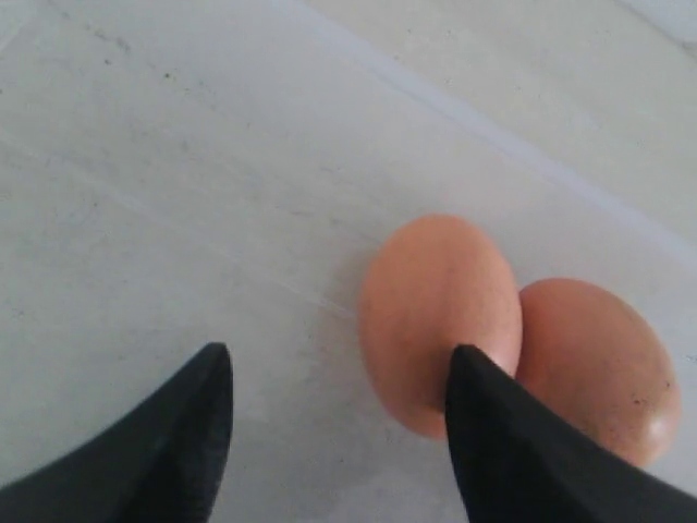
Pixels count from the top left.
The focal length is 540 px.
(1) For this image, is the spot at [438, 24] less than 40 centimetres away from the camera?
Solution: yes
